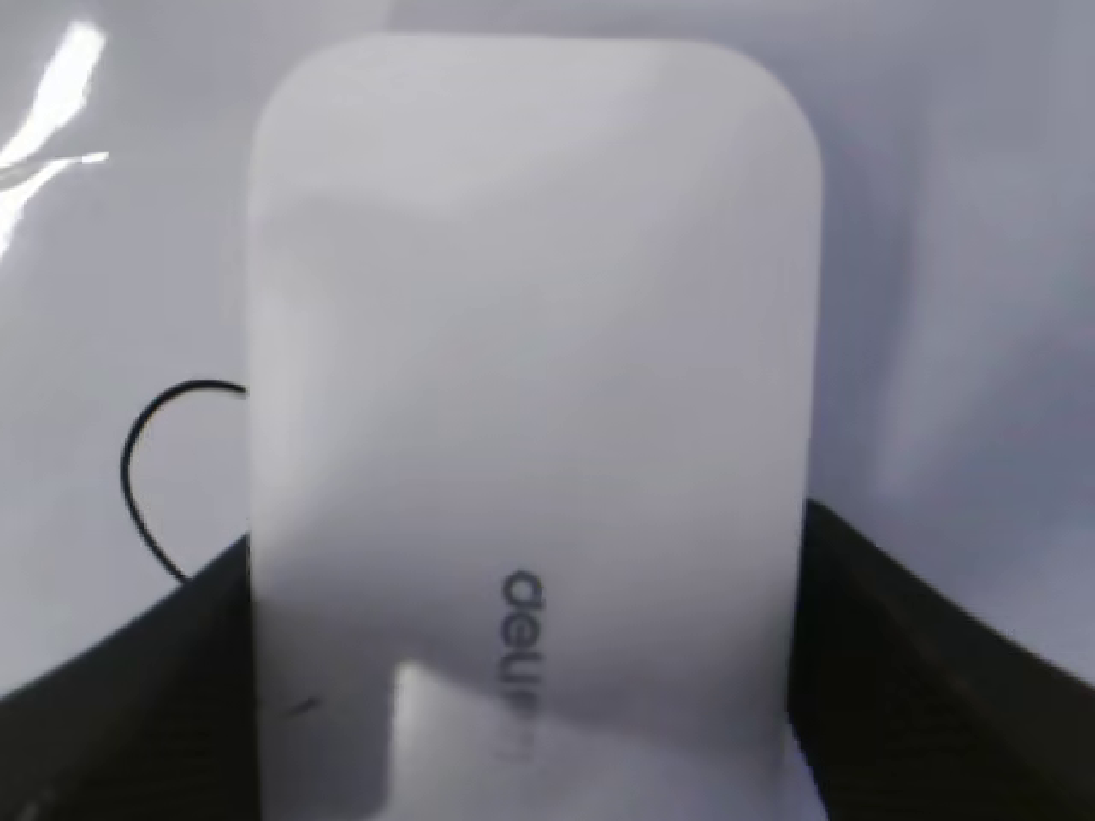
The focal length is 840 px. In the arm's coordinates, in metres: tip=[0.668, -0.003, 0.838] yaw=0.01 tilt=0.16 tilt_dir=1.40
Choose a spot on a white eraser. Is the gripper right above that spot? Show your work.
White eraser: at (534, 260)
Going straight down, the gripper lands at: (543, 555)
Error right in the image: about -0.002 m
Error up in the image: about 0.045 m
Image right, in the arm's axes = (cos(yaw), sin(yaw)) = (cos(0.01), sin(0.01)) = (1.000, 0.010)
Image up, in the arm's axes = (-sin(yaw), cos(yaw)) = (-0.010, 1.000)
Move = error right * image right + error up * image up = -0.002 * (1.000, 0.010) + 0.045 * (-0.010, 1.000) = (-0.002, 0.045) m
Goal = tip + move = (0.668, -0.003) + (-0.002, 0.045) = (0.666, 0.042) m
Distance to move = sqrt((-0.002)^2 + 0.045^2) = 0.045 m
Lined up (within 0.02 m)? 0.045 >= 0.02, so no
